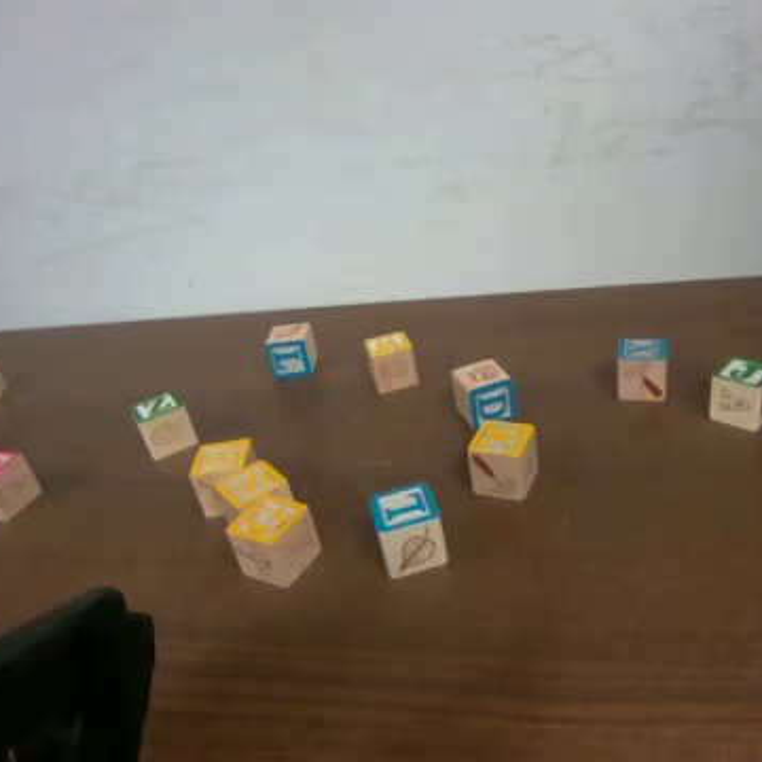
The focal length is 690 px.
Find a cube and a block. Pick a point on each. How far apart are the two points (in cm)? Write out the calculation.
Cube: pixel (271, 532), depth ~ 33.5 cm
Block: pixel (407, 521), depth ~ 32.9 cm
Offset across the image ~ 6.7 cm
Depth offset = 33.5 - 32.9 = 0.6 cm
Distance = sqrt(offset across the image**2 + depth offset**2) = sqrt(6.7**2 + 0.6**2) = 6.7 cm
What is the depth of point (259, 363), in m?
0.571
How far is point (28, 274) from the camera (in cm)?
67.2
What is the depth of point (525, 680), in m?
0.281
